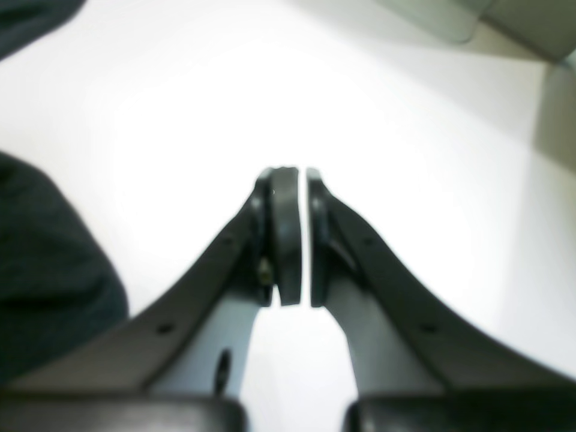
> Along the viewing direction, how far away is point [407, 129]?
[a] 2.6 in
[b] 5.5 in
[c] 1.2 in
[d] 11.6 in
d
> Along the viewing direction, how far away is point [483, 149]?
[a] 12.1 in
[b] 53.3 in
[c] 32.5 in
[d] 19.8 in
a
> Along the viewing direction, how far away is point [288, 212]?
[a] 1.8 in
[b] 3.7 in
b
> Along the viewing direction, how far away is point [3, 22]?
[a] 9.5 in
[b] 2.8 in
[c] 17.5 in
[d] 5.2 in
a
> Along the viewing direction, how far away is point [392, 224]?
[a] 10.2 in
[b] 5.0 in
a
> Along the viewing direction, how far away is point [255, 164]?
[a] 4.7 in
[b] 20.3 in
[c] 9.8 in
c
